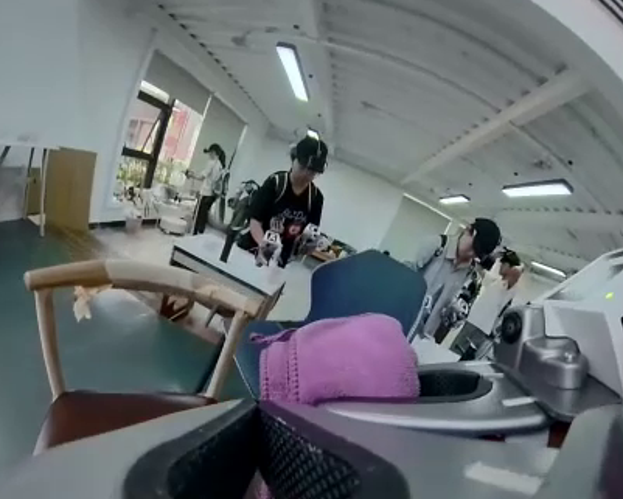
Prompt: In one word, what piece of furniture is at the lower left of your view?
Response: Chair

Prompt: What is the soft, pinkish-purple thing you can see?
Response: It is a folded cloth that looks like a towel.

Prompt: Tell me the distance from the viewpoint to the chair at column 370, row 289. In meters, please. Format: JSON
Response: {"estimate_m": 0.804}

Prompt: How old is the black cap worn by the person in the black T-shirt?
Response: I can't tell how old the cap is from the photo.

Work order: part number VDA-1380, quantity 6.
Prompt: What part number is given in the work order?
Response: The part number in the work order is VDA-1380.

